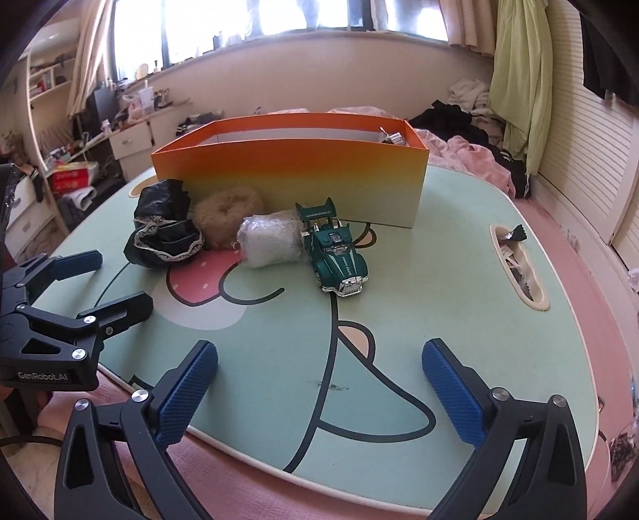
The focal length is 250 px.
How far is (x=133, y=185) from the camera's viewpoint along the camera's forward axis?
30.7cm

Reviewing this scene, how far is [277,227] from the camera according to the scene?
174 millimetres

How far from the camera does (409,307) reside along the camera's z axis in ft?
0.518

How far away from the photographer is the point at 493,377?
0.114m

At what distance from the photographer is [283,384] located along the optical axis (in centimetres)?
12.1

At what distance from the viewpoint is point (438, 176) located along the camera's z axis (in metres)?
0.327

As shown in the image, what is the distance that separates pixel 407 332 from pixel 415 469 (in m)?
0.084

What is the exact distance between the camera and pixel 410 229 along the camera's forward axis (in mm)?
223

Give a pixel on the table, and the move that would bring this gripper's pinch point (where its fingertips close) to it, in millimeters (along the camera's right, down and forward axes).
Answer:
[419, 300], offset (70, -15, 32)

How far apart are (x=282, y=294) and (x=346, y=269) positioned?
0.047 meters

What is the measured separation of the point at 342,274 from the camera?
155 millimetres

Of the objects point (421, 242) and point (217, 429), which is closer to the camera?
point (217, 429)

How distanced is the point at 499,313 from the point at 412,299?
0.248 feet

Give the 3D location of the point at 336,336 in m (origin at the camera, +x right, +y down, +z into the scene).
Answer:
(0.010, 0.040, 0.143)

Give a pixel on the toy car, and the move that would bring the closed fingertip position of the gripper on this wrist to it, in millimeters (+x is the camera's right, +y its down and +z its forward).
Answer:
[338, 256], offset (11, -45, 33)

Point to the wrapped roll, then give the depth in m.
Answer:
(270, 238), 0.171 m

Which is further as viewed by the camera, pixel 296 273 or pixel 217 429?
pixel 296 273

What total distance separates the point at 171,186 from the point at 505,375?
0.310 meters

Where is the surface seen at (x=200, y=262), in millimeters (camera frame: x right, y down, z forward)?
(-97, -6, 186)

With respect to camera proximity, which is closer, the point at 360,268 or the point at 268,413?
the point at 268,413
